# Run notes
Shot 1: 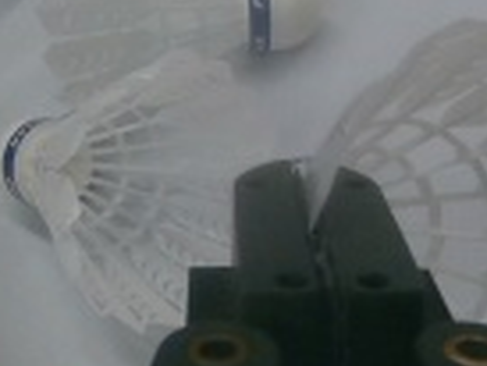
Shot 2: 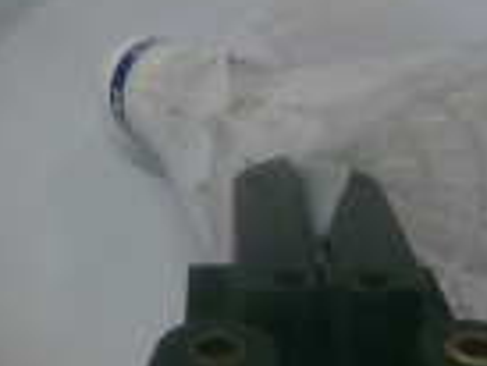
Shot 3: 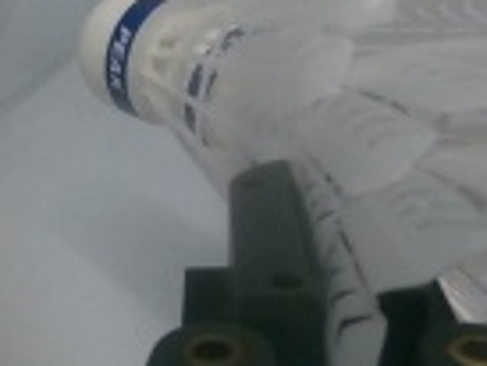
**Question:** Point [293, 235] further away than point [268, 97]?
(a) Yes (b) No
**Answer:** b

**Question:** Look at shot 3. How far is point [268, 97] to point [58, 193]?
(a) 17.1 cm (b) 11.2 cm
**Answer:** b

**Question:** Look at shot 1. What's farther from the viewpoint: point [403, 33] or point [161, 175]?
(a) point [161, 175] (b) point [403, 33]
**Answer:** b

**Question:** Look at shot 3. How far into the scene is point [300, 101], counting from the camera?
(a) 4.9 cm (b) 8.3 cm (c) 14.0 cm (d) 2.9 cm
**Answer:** c

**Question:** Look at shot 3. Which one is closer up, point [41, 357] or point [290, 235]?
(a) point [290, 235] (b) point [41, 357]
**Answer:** a

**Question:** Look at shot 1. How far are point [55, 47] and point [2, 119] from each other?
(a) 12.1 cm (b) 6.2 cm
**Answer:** b

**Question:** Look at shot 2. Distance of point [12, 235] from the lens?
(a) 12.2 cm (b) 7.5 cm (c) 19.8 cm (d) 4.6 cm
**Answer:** c

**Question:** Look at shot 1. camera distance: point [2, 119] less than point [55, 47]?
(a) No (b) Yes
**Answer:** a

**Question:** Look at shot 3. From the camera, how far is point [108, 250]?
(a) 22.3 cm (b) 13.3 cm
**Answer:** a

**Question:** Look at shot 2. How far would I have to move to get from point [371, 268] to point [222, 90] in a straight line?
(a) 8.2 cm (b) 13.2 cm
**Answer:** a

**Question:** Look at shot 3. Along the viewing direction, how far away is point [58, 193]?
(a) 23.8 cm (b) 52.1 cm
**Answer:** a

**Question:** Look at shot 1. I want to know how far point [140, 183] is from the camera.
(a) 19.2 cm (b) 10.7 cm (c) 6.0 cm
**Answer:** a

